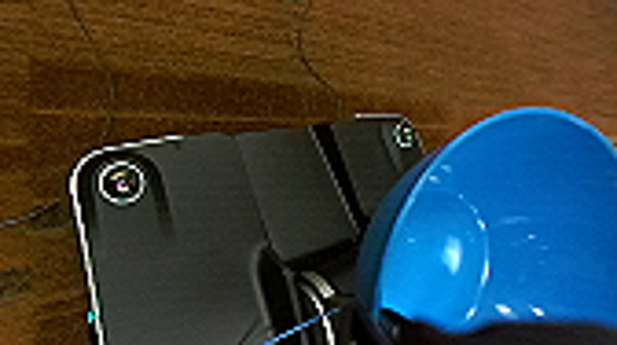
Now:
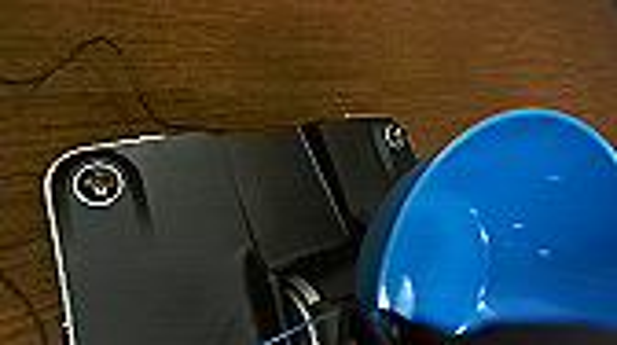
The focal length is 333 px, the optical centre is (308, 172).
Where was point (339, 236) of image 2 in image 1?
[350, 234]
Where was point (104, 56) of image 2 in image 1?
[119, 58]
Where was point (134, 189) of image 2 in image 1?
[155, 188]
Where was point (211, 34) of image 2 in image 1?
[222, 35]
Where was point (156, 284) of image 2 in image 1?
[177, 279]
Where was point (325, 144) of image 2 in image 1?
[335, 144]
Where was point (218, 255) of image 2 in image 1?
[235, 251]
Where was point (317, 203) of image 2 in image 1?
[329, 202]
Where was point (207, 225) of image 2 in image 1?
[224, 223]
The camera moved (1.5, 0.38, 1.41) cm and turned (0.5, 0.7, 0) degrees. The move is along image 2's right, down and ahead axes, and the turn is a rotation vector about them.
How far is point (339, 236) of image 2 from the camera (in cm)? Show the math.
In image 1: (350, 234)
Lens distortion: small
Without the rotation = (350, 234) rotated by (-0.5, -0.7, 0) degrees = (346, 237)
Parallax in x = 346 - 339 = 7 px, too small to triangulate
Depth ~ 58.7 cm
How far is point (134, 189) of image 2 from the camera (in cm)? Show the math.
In image 1: (155, 188)
Lens distortion: small
Without the rotation = (155, 188) rotated by (-0.5, -0.7, 0) degrees = (150, 191)
Parallax in x = 150 - 134 = 16 px
Pixels from centre = 150 - 308 = -158 px
Depth = (focal length * move right - pixels from centre * move ahead) / parallax = (333 * 1.5 - (-158) * 1.41) / 16 = (499.5 - (-222.78)) / 16 = 722.28 / 16 = 45.1 cm
